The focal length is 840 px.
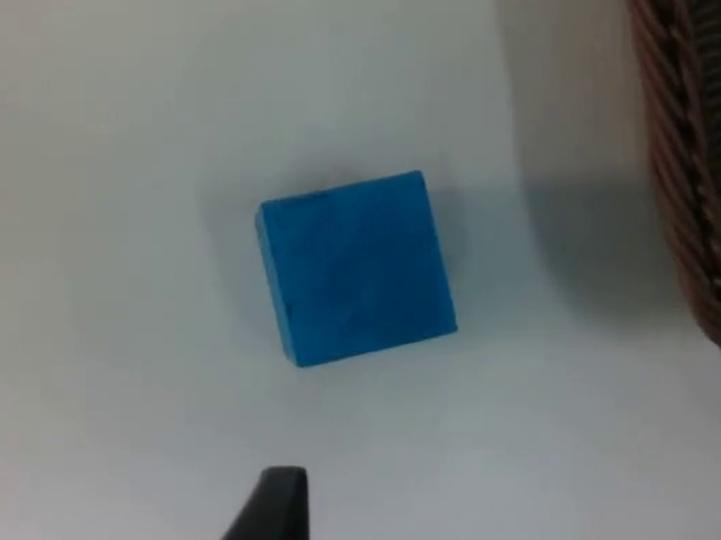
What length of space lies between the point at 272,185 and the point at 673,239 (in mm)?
128

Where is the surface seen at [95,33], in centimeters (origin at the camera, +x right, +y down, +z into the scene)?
(-8.8, -7.8, 28.2)

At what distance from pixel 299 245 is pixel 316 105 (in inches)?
2.92

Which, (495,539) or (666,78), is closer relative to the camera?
(666,78)

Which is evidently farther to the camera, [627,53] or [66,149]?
[627,53]

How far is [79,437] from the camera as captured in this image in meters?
0.27

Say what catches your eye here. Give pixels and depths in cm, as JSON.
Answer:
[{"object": "blue cube", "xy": [357, 267], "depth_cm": 23.9}]

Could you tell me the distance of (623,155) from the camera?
30.9cm

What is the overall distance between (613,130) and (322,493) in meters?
0.16

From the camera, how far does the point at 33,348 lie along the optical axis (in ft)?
0.89

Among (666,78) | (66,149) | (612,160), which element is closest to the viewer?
(666,78)

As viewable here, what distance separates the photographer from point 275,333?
28.4 cm

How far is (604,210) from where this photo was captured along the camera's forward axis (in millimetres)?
306

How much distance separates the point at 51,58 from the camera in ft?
0.92

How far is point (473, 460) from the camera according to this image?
0.29 m

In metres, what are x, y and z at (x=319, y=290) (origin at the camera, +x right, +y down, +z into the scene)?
(-0.011, 0.006, 0.237)

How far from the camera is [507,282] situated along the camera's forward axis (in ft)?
0.98

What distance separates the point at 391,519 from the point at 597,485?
0.07 m
